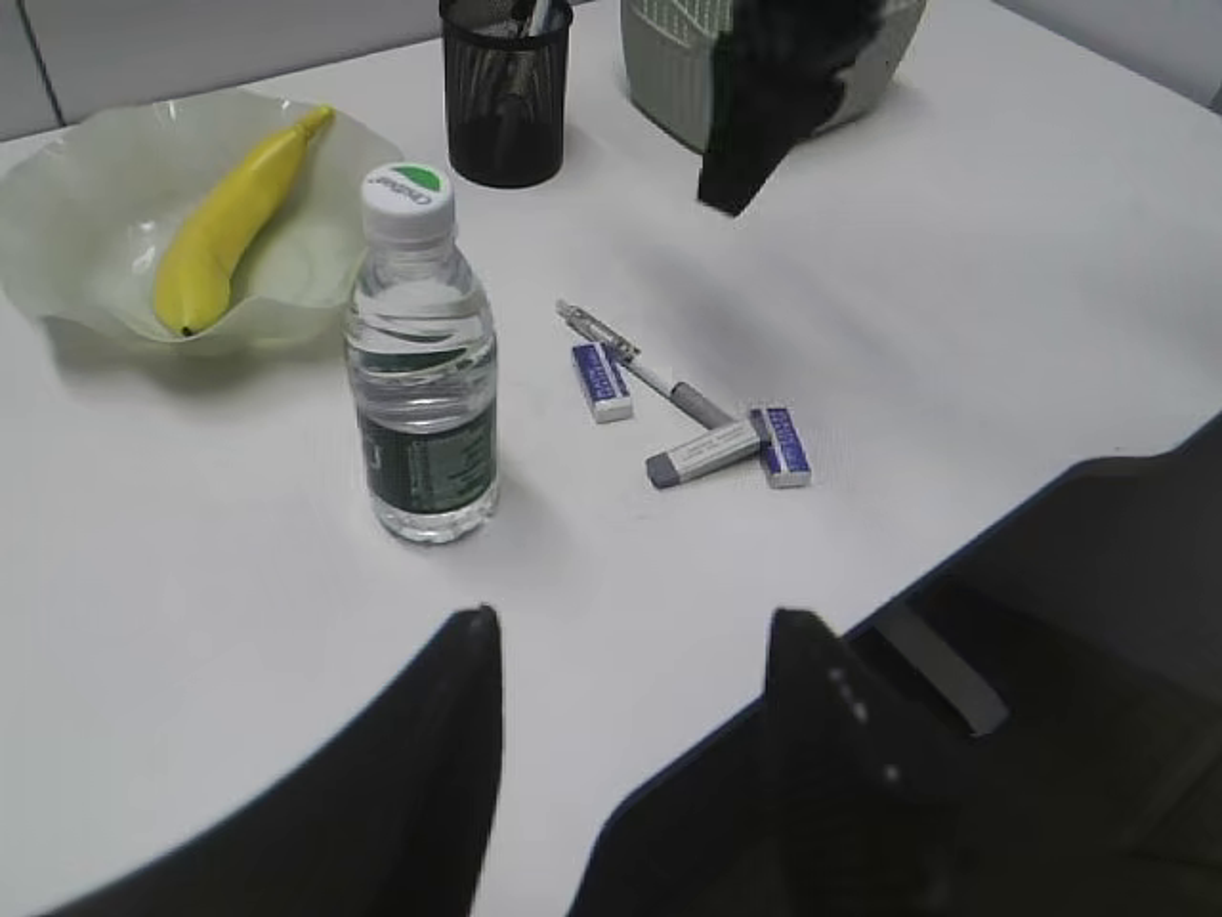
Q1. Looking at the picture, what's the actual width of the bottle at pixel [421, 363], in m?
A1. My estimate is 0.056 m.

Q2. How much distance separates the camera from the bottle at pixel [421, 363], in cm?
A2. Estimated at 34.6 cm.

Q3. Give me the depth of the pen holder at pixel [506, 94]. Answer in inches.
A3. That's 22.7 in.

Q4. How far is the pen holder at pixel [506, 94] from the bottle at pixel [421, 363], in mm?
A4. Roughly 293 mm in a straight line.

